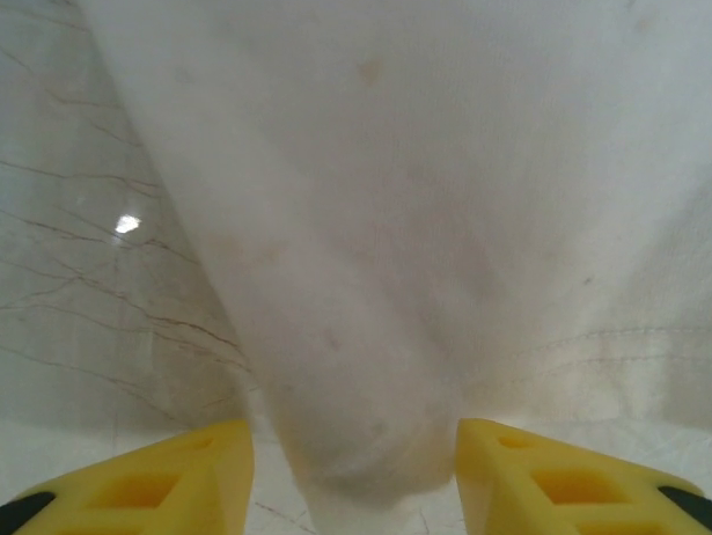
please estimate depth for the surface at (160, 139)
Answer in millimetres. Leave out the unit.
71
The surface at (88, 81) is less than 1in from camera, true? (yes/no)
no
